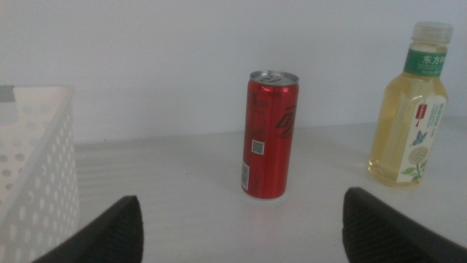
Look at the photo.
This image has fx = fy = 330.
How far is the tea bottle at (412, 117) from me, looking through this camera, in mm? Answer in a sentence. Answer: From the lens, the tea bottle at (412, 117) is about 394 millimeters away.
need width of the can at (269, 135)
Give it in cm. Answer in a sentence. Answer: The real width of the can at (269, 135) is roughly 5.3 centimeters.
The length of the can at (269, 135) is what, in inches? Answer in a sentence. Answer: The span of the can at (269, 135) along its longest direction is 5.9 inches.
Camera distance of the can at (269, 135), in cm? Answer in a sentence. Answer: From where the picture was taken, the can at (269, 135) is about 35.5 centimeters away.
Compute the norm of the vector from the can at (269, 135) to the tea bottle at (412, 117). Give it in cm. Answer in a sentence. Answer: distance from the can at (269, 135) to the tea bottle at (412, 117) is roughly 17.9 centimeters
